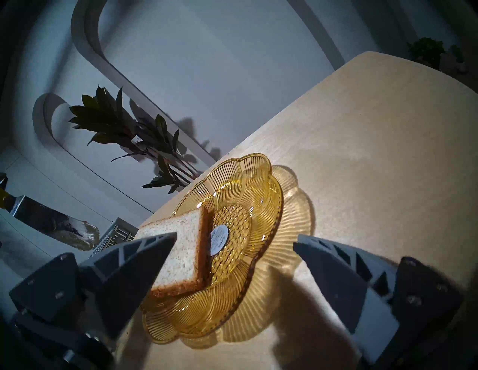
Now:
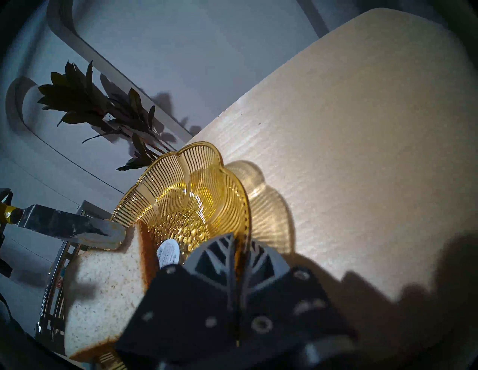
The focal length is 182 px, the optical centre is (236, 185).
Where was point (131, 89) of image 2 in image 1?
[158, 115]
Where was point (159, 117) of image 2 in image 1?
[183, 140]
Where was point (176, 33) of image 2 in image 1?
[198, 63]
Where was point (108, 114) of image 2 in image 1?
[136, 136]
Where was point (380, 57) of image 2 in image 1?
[346, 114]
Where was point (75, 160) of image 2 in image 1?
[103, 175]
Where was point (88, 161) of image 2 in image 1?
[115, 177]
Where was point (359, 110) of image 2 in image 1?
[316, 164]
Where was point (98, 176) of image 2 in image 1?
[124, 191]
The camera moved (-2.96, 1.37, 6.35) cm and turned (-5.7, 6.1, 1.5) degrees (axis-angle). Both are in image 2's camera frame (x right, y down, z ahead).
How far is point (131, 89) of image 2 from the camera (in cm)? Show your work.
Same point in image 1: (158, 115)
Lens distortion: too large to triangulate
Depth: about 115.4 cm
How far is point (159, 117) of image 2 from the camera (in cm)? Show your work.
Same point in image 1: (183, 140)
Lens distortion: small
Without the rotation = (183, 140) rotated by (5.7, -6.1, -1.5) degrees = (158, 120)
Disparity in y = 120 - 117 = 3 px, too small to triangulate
Depth: about 145.5 cm
